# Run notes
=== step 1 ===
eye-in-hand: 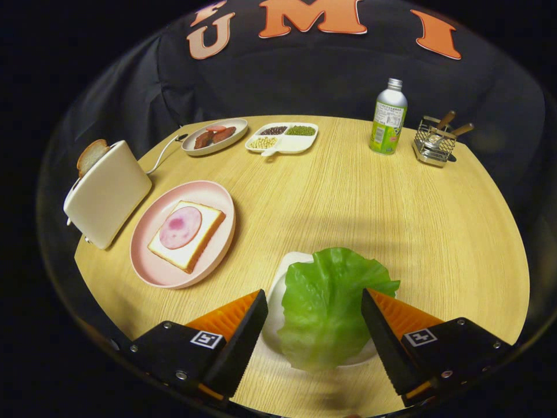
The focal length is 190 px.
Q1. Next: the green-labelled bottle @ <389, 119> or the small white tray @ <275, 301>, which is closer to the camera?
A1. small white tray

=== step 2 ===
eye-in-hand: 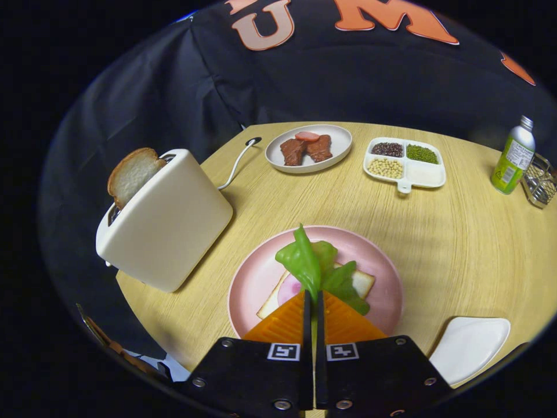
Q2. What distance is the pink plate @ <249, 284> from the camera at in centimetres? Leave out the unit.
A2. 23.8

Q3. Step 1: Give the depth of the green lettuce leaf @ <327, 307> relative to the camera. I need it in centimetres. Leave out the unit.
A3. 13.0

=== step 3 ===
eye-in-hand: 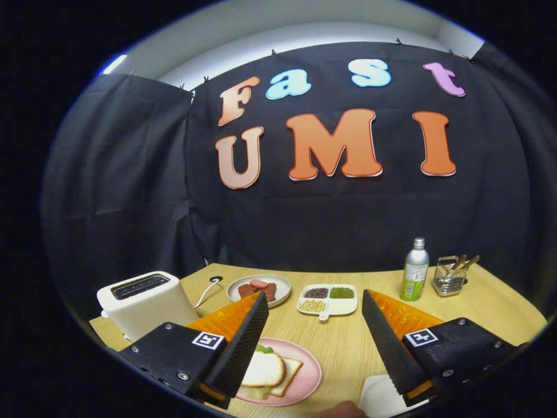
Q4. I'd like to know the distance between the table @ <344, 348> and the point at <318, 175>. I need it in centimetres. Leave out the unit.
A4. 69.0

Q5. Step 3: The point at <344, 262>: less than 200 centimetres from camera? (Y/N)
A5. Y

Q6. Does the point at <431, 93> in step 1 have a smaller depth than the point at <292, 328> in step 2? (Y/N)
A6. N

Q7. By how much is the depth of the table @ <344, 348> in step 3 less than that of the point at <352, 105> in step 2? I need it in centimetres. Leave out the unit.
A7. 29.8

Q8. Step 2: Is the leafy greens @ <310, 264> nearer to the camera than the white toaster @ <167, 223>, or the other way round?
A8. leafy greens

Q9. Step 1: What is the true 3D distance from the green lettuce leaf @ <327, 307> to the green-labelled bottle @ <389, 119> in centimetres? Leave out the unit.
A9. 37.1

